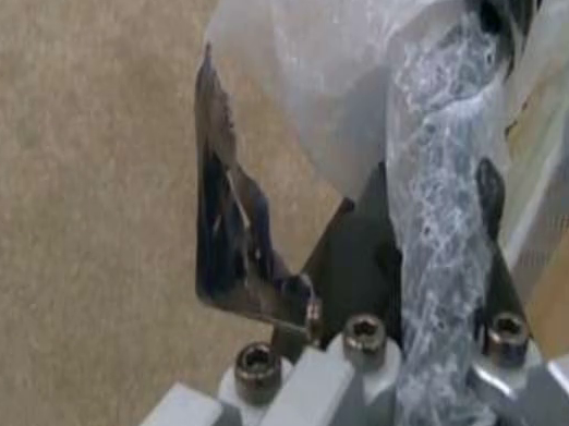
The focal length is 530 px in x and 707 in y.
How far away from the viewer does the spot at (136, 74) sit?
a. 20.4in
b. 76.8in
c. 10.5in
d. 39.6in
a
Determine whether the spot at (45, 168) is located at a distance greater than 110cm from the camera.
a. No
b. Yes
a
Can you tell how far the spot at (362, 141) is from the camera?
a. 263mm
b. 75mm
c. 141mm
c
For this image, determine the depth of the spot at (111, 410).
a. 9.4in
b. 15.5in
b
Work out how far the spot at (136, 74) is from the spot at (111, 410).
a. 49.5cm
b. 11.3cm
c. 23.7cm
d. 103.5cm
c
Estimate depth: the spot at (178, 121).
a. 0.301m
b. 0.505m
b
